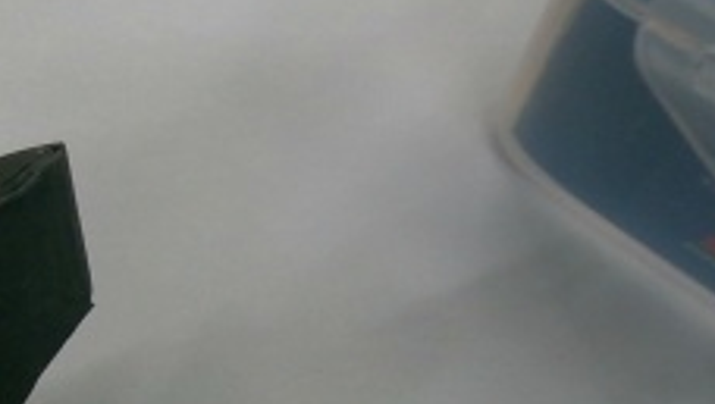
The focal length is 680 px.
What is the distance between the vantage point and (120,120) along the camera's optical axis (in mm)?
141

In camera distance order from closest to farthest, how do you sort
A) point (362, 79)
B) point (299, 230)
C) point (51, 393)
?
point (51, 393) → point (299, 230) → point (362, 79)

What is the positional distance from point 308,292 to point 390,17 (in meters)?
0.074

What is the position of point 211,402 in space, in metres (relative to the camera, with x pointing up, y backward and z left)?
(-0.034, -0.117, 0.025)

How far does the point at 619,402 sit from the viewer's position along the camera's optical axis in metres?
0.125

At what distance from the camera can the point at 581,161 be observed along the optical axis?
0.136m

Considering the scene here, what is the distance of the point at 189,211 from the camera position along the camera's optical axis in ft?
0.437

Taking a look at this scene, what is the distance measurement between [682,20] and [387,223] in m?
0.067

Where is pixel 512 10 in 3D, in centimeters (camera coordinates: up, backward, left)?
(4.9, -17.1, -3.9)

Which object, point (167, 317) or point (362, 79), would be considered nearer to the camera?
point (167, 317)

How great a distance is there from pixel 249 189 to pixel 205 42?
40 mm

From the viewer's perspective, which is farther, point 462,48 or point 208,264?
point 462,48

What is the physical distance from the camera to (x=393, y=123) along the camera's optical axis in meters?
0.150

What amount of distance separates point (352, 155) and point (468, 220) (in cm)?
2.8

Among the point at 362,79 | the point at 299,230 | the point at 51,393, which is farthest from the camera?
the point at 362,79

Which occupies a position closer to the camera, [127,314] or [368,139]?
[127,314]

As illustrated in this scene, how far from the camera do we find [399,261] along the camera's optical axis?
13.4 cm

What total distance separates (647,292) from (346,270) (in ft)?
0.201

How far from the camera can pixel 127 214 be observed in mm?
131

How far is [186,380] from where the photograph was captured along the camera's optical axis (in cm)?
11.8

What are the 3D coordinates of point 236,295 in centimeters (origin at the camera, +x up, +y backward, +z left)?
(-1.7, -12.6, 2.2)

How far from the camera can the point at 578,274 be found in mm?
137

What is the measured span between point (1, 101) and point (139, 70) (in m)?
0.028
